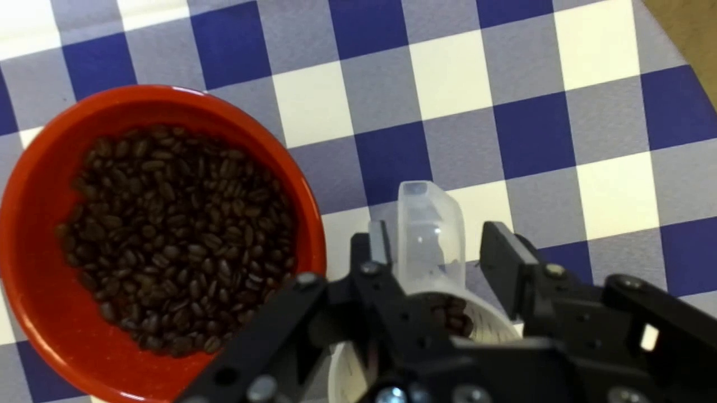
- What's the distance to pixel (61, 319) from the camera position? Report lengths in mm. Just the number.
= 224
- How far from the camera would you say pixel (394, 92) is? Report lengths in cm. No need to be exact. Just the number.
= 24
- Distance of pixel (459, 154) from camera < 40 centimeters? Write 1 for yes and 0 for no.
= 1
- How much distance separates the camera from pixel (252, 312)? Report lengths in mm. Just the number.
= 238
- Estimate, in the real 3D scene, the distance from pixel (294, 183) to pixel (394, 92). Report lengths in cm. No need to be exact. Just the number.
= 9
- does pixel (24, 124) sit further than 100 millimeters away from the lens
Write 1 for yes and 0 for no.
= 1
